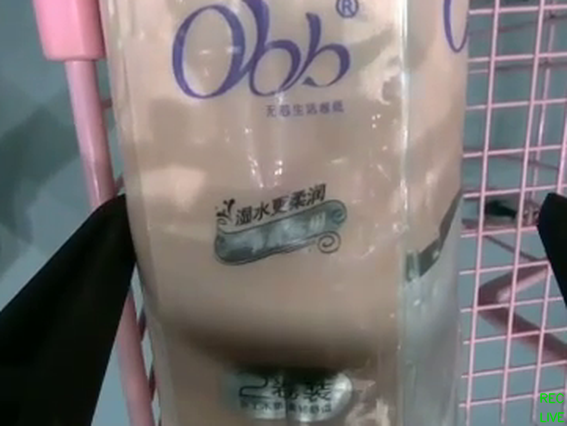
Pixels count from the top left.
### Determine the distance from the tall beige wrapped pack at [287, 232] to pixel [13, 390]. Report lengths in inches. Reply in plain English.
I get 2.0 inches.

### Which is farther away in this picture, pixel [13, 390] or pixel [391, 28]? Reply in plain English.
Pixel [391, 28] is the farther one.

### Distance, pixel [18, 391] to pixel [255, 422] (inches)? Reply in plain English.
2.3 inches

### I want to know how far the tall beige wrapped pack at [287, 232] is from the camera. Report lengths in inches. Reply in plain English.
About 3.8 inches.

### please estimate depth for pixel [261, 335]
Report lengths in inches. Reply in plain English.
Approximately 4.2 inches.

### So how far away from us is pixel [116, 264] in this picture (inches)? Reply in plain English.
4.3 inches, roughly.

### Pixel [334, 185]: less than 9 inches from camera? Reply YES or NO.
YES

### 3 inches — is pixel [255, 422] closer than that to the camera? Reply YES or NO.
NO

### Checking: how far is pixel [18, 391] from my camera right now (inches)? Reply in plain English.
Roughly 2.9 inches from the viewpoint.

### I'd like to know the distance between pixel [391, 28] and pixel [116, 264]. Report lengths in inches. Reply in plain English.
Just about 2.8 inches.

